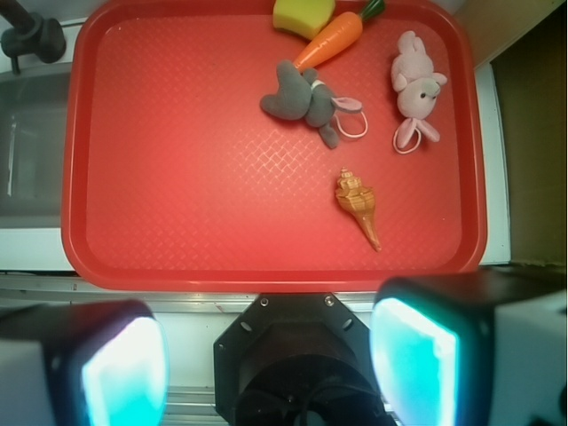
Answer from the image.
If I'm looking through this camera, how far away is the red tray at column 177, row 232? Give it in mm. Format: JSON
Answer: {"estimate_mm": 285}
Please tell me the depth of the pink bunny at column 415, row 86 as seen from the camera. Give it in mm. Format: JSON
Answer: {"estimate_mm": 262}
How far is the carrot at column 330, row 40 from where the picture was taken? Give it in mm. Format: JSON
Answer: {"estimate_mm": 278}
Tell me the distance between the camera and the grey plush at column 302, row 99. Give it in mm. Format: JSON
Answer: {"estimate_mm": 258}
How far back from the lens is pixel column 218, row 310? Give it in mm. Format: JSON
Answer: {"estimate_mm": 283}
Estimate how far pixel column 70, row 85 lies from pixel column 533, row 75 in the physical scene. Give it in mm. Format: JSON
Answer: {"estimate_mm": 464}
